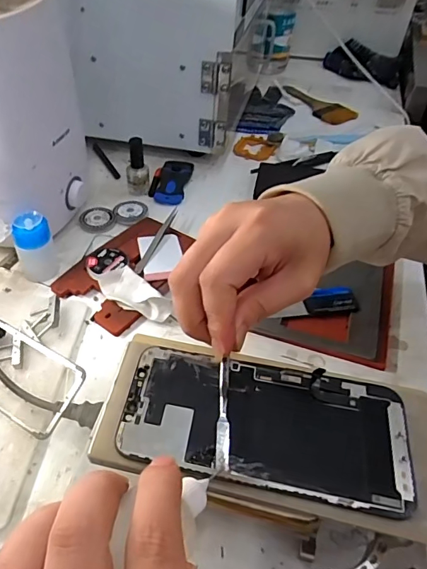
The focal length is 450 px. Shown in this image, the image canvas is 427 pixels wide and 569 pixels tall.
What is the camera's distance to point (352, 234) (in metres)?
0.31

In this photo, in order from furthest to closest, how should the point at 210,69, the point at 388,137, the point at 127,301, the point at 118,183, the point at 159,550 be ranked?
the point at 118,183 > the point at 210,69 > the point at 127,301 > the point at 388,137 > the point at 159,550

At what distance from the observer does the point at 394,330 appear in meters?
0.49

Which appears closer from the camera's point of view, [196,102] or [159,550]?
[159,550]

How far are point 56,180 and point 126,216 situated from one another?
10.9cm

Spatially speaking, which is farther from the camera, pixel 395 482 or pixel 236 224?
pixel 236 224

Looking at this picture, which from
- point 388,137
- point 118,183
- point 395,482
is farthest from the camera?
point 118,183

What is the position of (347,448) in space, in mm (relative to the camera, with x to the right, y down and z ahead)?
(65, 82, 231)

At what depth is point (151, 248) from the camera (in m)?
0.53

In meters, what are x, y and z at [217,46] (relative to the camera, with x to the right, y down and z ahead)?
(0.000, -0.295, 0.571)

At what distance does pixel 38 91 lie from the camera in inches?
17.23

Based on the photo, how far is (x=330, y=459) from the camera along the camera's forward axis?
0.23 m

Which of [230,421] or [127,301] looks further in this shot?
[127,301]

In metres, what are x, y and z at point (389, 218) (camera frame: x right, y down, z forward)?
(0.117, -0.044, 0.325)

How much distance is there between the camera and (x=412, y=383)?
44.9 cm

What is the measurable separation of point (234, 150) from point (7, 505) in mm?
590

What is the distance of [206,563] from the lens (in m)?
0.25

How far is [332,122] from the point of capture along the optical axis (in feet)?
2.63

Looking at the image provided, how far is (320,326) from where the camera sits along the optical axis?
0.48 meters

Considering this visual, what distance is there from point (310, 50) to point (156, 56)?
502mm

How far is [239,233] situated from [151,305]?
0.24 m

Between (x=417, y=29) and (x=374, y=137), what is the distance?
2.564ft

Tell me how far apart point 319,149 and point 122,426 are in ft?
1.99
